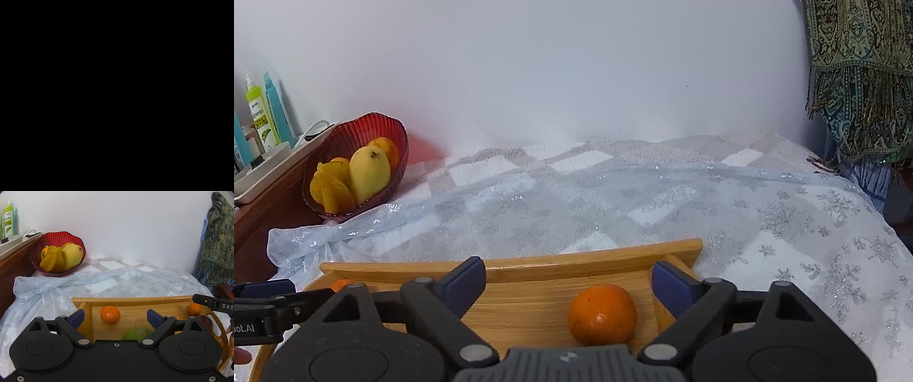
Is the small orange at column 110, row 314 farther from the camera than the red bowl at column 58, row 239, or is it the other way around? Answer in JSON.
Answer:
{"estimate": "red bowl"}
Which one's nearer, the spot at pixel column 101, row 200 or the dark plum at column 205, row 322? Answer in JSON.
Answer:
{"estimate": "dark plum at column 205, row 322"}
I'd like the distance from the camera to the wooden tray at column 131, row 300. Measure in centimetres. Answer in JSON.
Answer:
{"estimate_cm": 24.5}
